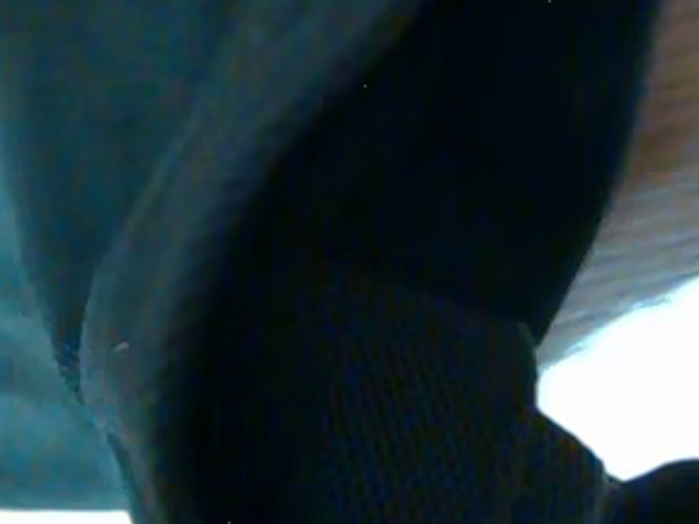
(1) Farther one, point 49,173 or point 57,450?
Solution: point 57,450
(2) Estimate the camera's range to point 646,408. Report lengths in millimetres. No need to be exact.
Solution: 177
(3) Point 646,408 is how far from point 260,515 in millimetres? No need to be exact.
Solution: 126
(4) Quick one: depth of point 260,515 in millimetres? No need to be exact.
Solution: 75
